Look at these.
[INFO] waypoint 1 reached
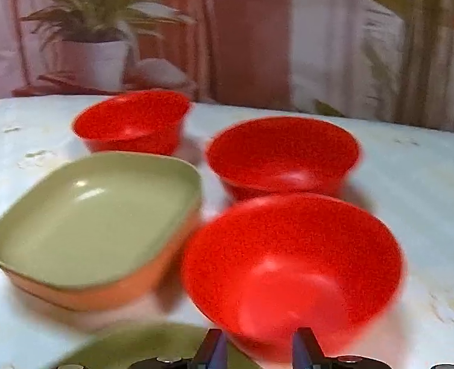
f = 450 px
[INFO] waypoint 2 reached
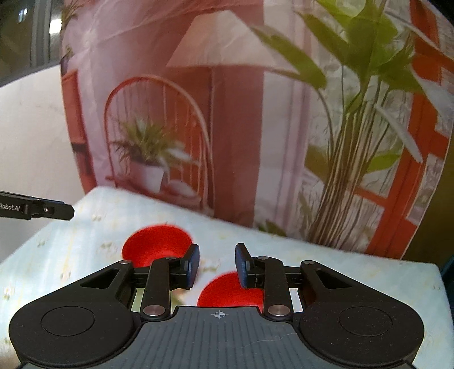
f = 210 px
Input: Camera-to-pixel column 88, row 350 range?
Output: 35 millimeters
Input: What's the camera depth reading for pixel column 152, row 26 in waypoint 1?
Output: 632 millimeters
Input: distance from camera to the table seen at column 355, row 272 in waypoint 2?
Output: 316 millimeters
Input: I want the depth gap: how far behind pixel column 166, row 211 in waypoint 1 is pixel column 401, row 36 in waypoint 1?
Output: 143 millimeters
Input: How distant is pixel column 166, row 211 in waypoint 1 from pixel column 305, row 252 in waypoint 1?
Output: 120 millimeters
